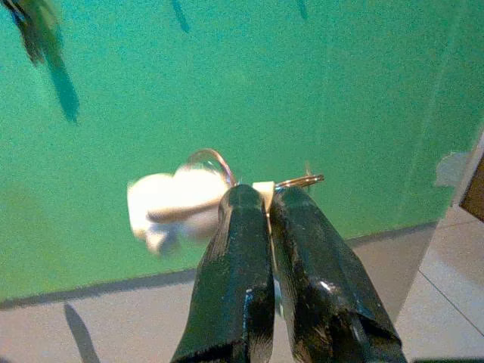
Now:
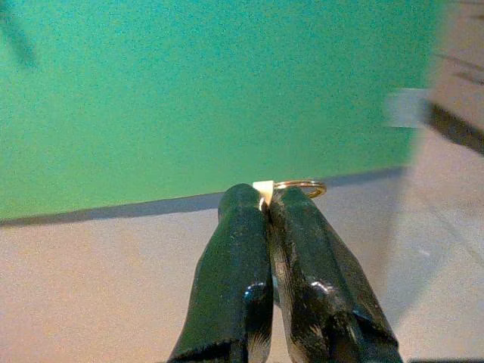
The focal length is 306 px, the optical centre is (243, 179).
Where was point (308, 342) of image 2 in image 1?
on the gripper
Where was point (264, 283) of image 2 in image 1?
on the gripper
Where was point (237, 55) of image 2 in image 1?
[347, 111]
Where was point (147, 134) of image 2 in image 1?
hidden
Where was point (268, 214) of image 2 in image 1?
on the gripper
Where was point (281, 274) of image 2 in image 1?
on the gripper
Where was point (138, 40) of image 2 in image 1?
[250, 86]
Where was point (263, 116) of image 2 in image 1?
[352, 173]
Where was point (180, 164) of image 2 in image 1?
hidden
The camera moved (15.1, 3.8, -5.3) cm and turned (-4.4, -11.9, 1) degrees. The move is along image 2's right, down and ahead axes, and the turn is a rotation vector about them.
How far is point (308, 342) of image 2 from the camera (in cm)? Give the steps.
Match in image 1: it moves with the camera, so can't triangulate
Depth by eye: about 6.2 cm
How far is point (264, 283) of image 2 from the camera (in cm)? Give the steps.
Match in image 1: it moves with the camera, so can't triangulate
Depth by eye: about 6.0 cm
